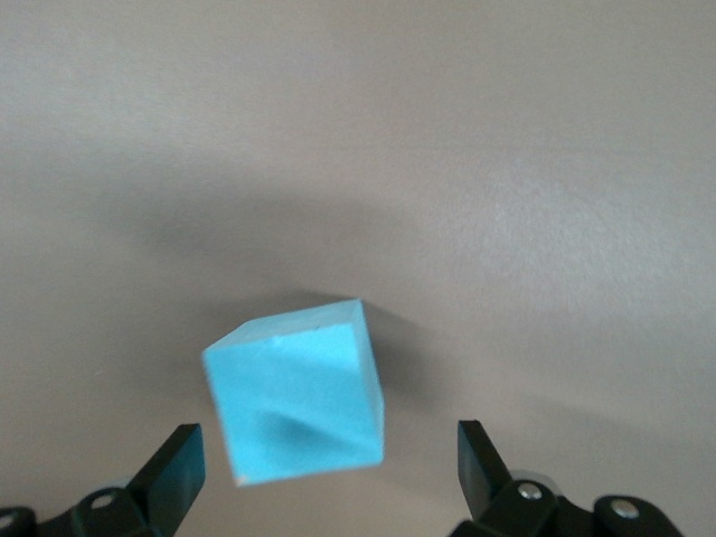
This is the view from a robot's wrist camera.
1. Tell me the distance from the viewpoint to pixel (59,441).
24.3cm
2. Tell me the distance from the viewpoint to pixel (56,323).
23.5cm
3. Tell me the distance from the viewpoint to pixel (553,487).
22.4cm
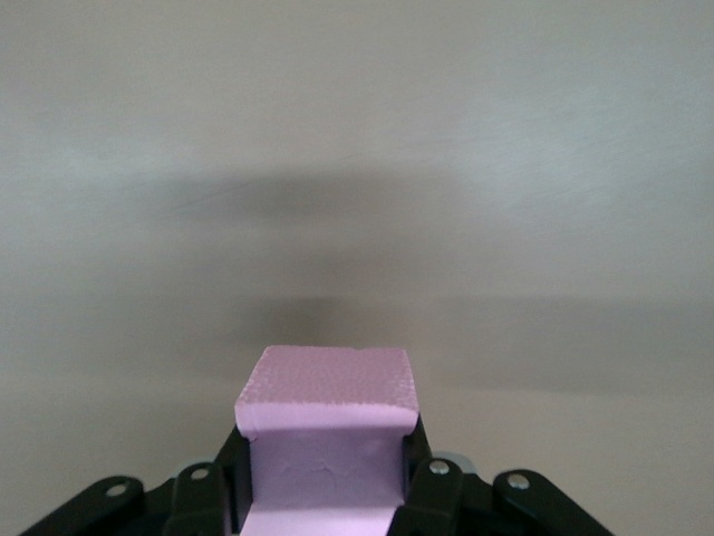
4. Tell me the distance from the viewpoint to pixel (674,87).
24.8cm
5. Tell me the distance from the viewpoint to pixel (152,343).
33.3cm
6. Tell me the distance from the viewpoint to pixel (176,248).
31.2cm
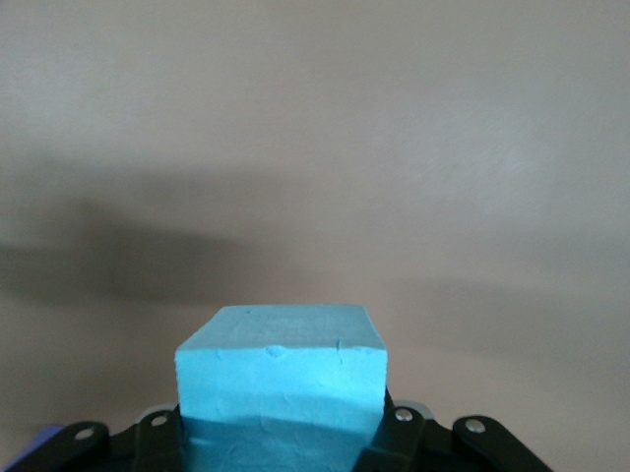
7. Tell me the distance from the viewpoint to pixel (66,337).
37.1cm
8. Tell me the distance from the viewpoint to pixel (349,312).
15.2cm
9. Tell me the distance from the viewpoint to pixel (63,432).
10.4cm
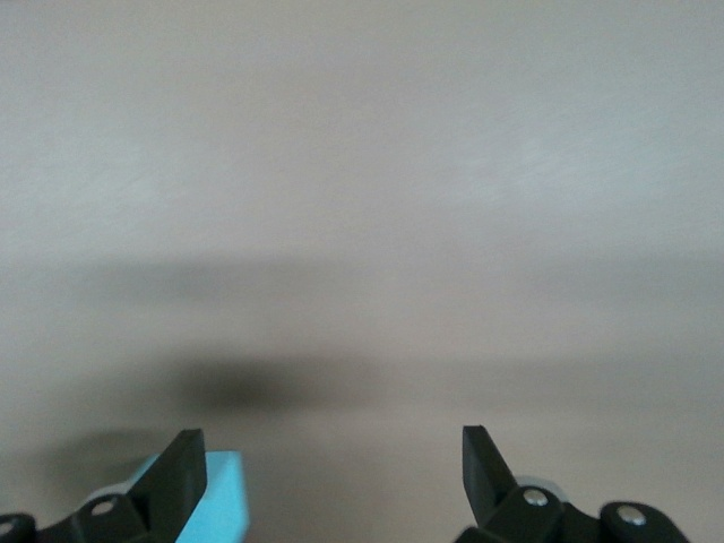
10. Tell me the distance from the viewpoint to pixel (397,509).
31.9cm
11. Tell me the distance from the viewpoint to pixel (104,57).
28.4cm
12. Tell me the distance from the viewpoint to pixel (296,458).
31.7cm
